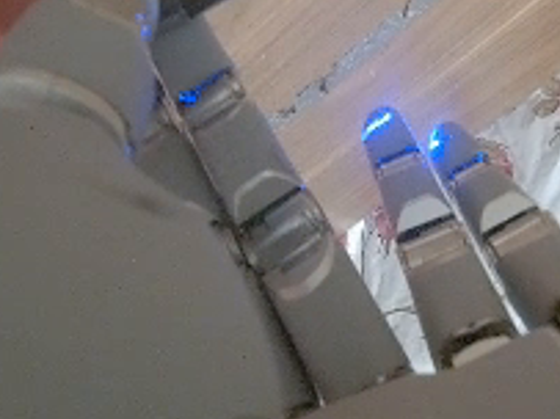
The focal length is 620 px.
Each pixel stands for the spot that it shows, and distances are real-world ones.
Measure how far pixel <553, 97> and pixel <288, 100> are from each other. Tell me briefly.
~29.8 cm

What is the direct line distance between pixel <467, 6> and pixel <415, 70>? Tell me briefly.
Estimated: 5.0 cm.

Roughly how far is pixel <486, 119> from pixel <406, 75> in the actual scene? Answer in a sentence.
It comes to 17.7 cm.

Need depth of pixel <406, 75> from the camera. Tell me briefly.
38.7 cm.

